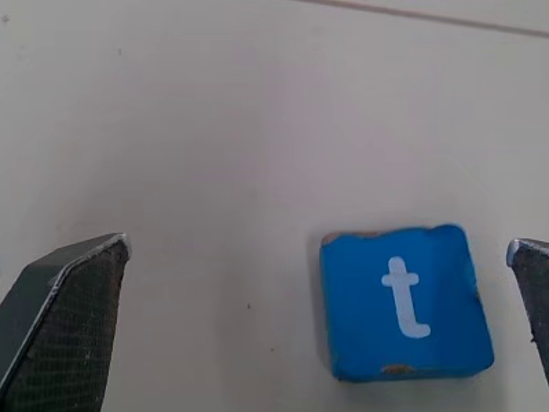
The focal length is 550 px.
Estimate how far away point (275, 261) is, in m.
0.129
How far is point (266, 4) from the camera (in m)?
0.174
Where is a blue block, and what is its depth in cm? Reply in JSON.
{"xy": [403, 306], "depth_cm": 11.2}
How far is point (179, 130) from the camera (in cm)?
14.8
